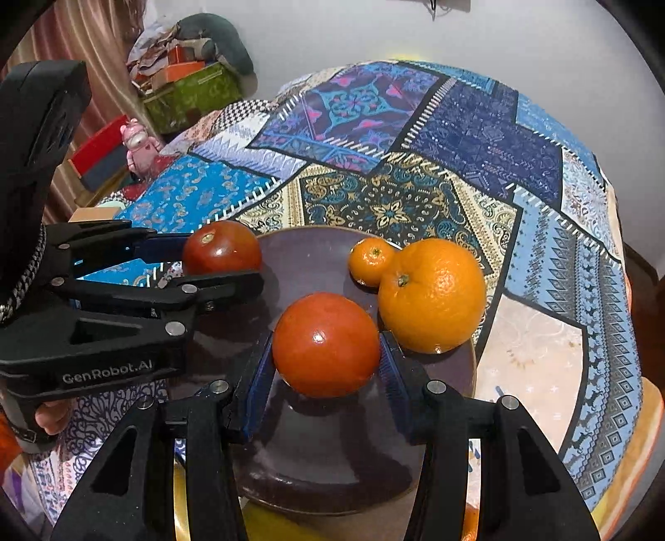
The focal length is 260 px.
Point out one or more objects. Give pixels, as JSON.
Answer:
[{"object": "brown plate", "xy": [437, 375]}]

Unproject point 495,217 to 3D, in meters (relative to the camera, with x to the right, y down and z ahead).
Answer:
(0.167, -0.057, 0.207)

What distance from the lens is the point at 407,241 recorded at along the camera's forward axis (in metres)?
0.20

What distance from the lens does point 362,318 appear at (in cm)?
10.5

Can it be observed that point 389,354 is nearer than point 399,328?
Yes

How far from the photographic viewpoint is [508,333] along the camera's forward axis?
5.92 inches

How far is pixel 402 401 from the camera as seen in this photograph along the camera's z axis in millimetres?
74

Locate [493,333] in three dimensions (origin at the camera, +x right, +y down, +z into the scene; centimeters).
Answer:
(12.3, 4.2, 15.5)

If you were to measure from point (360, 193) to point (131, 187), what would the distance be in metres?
0.82

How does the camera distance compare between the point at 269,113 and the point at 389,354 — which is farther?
the point at 269,113

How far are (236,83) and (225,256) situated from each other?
5.138 ft

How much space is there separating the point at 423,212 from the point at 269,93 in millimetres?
1471

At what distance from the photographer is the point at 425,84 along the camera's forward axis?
29.1 cm

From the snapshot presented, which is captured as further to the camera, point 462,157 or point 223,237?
point 462,157

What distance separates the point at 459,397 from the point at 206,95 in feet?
5.02

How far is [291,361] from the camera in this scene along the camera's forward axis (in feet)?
0.31

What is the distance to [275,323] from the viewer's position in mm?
164

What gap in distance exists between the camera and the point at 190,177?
0.29 metres
